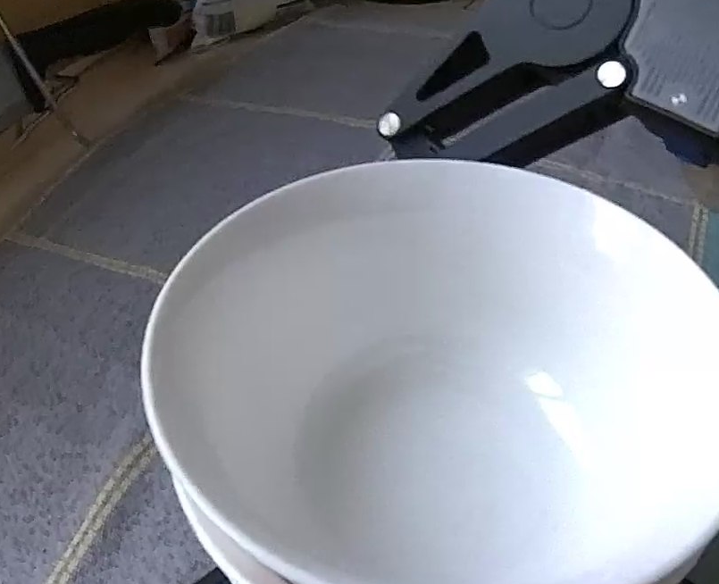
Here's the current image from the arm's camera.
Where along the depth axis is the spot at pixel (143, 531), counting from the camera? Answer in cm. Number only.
18.3

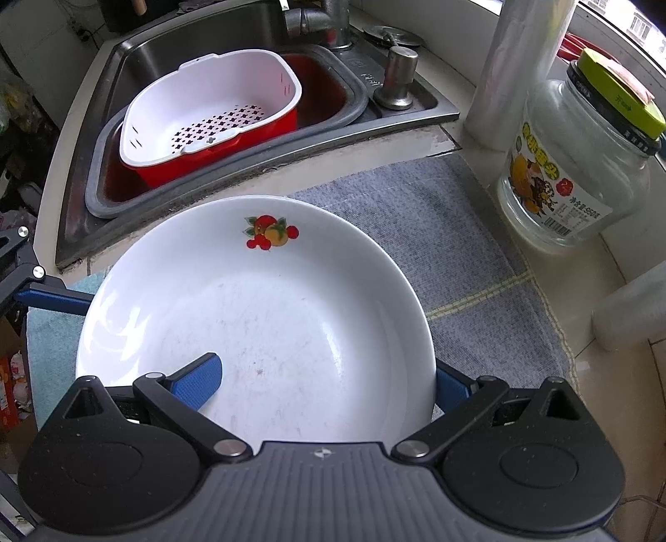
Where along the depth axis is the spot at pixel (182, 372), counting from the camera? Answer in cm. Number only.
10.4

